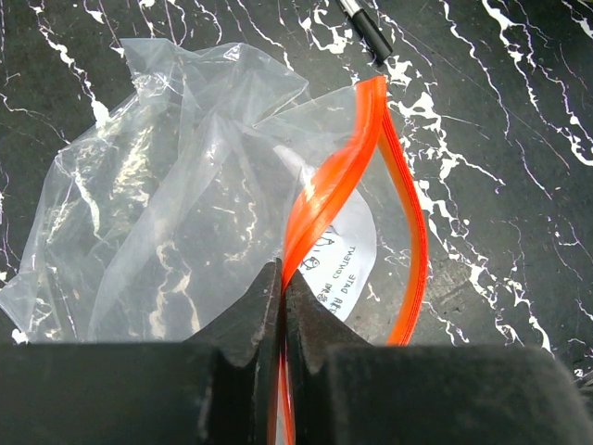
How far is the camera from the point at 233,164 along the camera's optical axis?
0.303 m

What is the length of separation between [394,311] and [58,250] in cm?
25.2

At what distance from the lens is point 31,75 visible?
29.9cm

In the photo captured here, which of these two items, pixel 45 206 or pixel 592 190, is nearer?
pixel 45 206

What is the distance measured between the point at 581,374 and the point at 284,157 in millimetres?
280

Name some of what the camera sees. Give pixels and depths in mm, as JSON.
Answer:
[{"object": "orange-red zipper", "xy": [338, 176], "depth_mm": 138}, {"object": "zip-top bag", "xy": [154, 204], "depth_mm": 296}]

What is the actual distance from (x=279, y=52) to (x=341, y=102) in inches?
2.45

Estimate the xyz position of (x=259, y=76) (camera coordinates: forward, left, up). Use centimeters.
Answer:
(30.9, 2.8, 11.2)

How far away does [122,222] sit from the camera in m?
0.293

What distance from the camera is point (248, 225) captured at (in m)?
0.299

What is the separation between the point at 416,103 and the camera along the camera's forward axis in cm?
31.5

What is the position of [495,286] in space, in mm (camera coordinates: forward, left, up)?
(306, -151, -48)

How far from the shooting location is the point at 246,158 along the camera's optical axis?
30.5cm

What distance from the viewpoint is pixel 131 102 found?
0.302 metres

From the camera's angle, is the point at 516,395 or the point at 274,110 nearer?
the point at 516,395

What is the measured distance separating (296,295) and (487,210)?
249 mm

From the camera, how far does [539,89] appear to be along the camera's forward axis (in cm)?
32.2

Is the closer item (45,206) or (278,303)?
(278,303)
